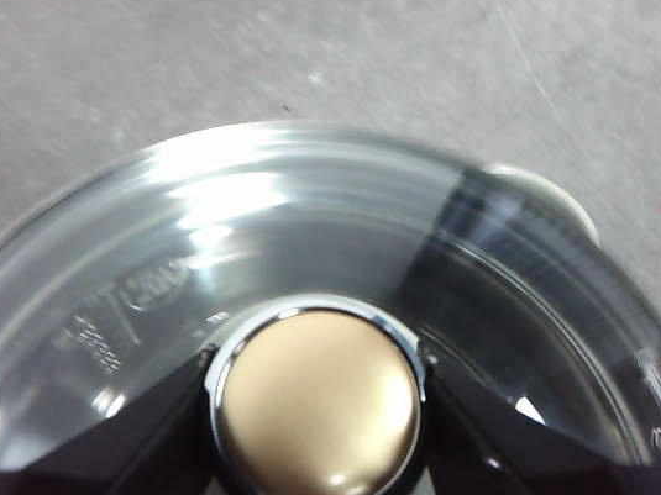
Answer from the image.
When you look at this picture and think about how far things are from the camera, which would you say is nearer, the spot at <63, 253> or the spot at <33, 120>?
The spot at <63, 253>
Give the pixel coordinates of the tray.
This photo doesn't show any tray.
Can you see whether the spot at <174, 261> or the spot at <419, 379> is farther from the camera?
The spot at <174, 261>
